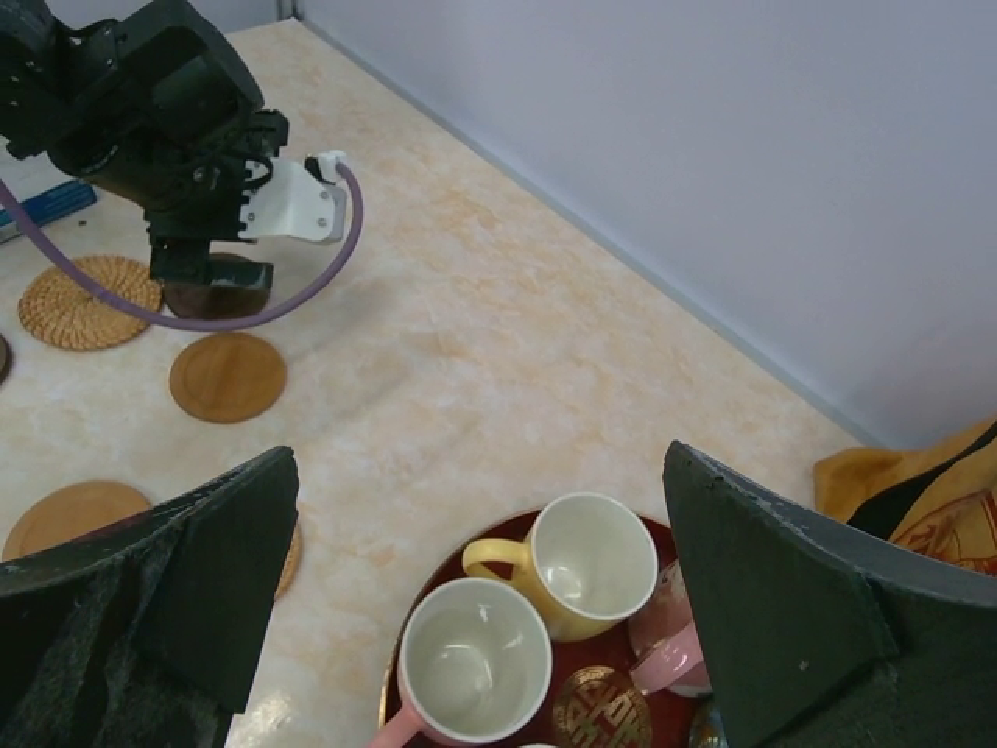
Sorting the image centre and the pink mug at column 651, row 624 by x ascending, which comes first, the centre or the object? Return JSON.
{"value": "the centre"}
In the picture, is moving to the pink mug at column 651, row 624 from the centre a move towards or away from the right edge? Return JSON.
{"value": "towards"}
